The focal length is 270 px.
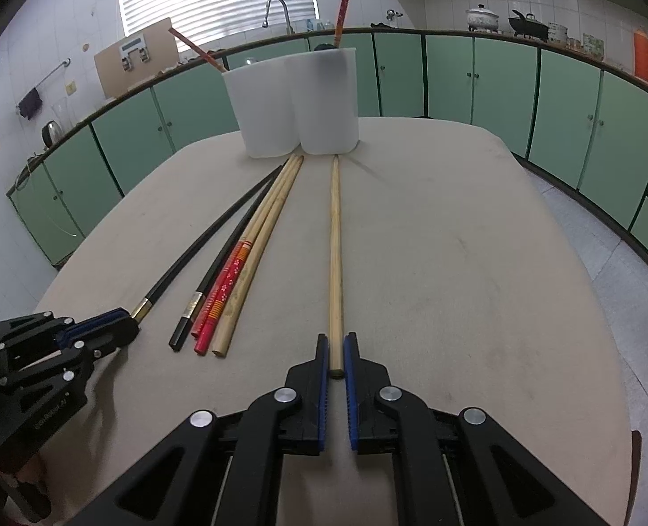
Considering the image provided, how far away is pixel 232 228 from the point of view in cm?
21.5

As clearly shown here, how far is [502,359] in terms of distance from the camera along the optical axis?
0.336 ft

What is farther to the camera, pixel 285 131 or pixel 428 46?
pixel 428 46

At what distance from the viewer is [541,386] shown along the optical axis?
8.7cm

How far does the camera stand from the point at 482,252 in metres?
0.15

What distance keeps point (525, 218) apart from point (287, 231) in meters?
0.19

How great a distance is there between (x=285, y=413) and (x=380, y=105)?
2.00 meters

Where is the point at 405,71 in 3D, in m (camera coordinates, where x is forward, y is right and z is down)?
(1.531, 0.562, -1.373)

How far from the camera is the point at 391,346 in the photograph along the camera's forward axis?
0.12m

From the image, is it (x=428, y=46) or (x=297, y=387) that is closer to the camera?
(x=297, y=387)

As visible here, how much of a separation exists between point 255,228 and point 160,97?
5.052 feet

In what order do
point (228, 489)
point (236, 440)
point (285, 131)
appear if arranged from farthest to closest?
1. point (285, 131)
2. point (236, 440)
3. point (228, 489)

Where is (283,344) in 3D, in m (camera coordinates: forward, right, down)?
(0.132, -0.020, 0.041)

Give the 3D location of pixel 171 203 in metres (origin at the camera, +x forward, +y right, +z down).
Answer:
(0.282, -0.180, -0.070)

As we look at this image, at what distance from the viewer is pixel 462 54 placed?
46.40 inches

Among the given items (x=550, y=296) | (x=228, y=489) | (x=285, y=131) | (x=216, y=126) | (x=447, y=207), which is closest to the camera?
(x=228, y=489)

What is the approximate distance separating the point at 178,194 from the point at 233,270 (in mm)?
198

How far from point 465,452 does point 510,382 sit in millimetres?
65

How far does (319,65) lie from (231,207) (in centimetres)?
16.3

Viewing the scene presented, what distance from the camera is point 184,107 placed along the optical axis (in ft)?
3.97

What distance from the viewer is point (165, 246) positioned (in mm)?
218

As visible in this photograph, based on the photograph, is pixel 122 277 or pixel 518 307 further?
pixel 122 277

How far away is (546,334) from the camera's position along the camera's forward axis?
104 mm
